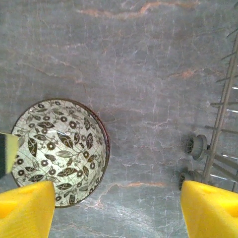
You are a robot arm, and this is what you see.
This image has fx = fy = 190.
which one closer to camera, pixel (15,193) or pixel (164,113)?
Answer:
pixel (15,193)
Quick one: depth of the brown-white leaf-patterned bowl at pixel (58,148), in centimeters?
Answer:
25.7
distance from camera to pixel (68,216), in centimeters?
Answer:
29.0
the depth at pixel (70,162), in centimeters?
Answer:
25.3
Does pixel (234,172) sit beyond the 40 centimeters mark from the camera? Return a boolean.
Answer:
false
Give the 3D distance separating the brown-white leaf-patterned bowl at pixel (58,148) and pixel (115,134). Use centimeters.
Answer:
8.3
